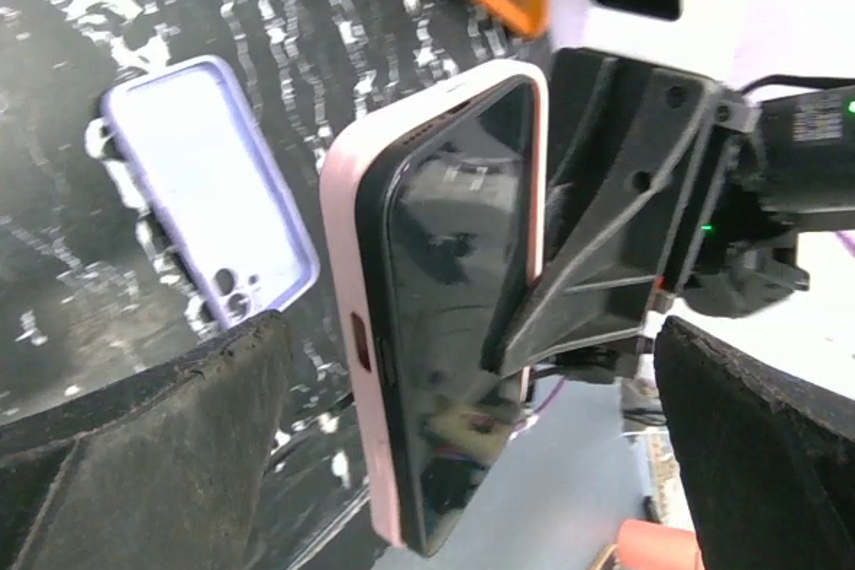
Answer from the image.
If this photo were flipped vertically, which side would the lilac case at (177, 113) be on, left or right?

left

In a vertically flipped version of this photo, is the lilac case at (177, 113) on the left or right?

left

